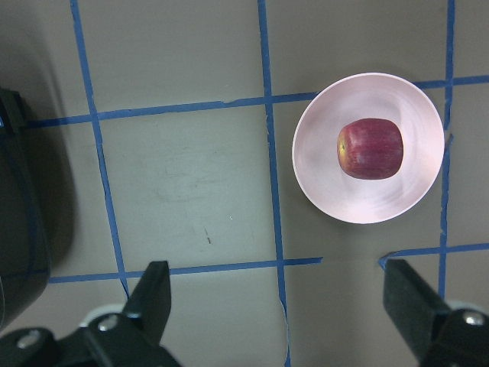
- Tell me how wide the apple is. I need it in inches.
- Approximately 3.0 inches
- What's the distance to the plate from the camera position (inches)?
- Approximately 19.3 inches
- Distance of the plate at pixel x=321, y=184 relative to the apple at pixel x=370, y=149 (inches)?
- Approximately 3.9 inches
